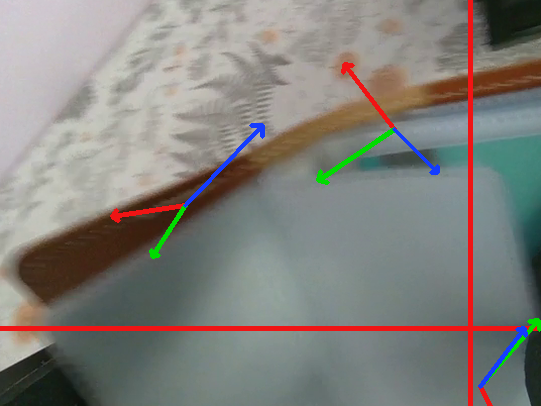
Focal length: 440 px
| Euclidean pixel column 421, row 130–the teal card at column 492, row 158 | 15 millimeters |
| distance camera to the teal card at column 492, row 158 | 78 millimeters |
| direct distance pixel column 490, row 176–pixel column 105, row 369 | 81 millimeters |
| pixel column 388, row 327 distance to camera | 100 millimeters |
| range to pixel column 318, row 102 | 349 millimeters |
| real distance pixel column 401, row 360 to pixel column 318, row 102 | 274 millimeters |
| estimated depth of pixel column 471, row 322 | 92 millimeters |
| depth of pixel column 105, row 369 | 85 millimeters |
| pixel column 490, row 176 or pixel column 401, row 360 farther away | Pixel column 401, row 360 |
